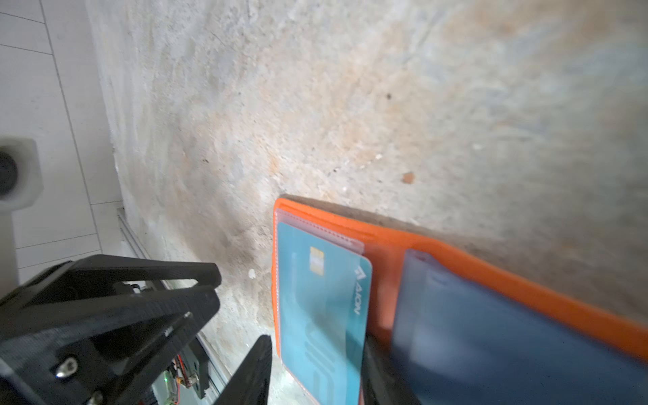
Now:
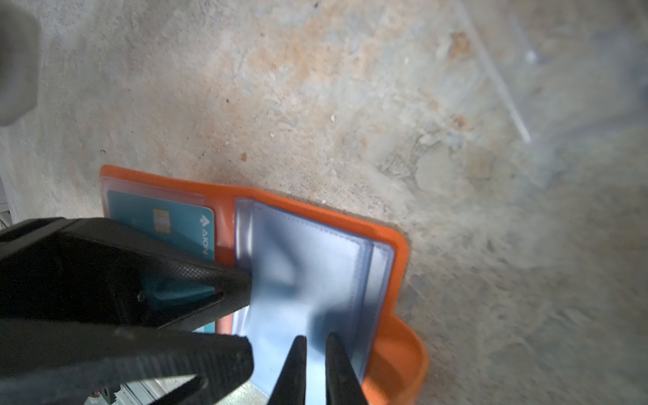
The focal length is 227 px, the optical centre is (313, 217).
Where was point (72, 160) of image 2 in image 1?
[174, 168]
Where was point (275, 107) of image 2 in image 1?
[496, 101]
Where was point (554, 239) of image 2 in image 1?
out of view
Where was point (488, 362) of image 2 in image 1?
out of view
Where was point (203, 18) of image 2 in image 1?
out of view
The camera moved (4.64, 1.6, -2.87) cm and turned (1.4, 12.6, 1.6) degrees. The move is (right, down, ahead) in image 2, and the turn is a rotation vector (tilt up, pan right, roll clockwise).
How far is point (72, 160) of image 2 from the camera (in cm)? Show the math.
Match in image 1: (174, 168)
Lens distortion: small
Without the rotation = (174, 168) rotated by (-1.4, -12.6, -1.6) degrees = (93, 171)
Disparity in x = 93 - 72 = 21 px
Pixels from centre = 93 - 313 = -220 px
Depth = (focal length × move right - pixels from centre × move ahead) / disparity = (227 × 4.64 - (-220) × (-2.87)) / 21 = (1053.28 - 631.4) / 21 = 421.88 / 21 = 20.1 cm
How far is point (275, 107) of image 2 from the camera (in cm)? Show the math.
Match in image 1: (496, 101)
Lens distortion: small
Without the rotation = (496, 101) rotated by (-1.4, -12.6, -1.6) degrees = (421, 119)
Disparity in x = 421 - 275 = 146 px
Pixels from centre = 421 - 313 = 108 px
Depth = (focal length × move right - pixels from centre × move ahead) / disparity = (227 × 4.64 - 108 × (-2.87)) / 146 = (1053.28 - (-309.96)) / 146 = 1363.24 / 146 = 9.3 cm
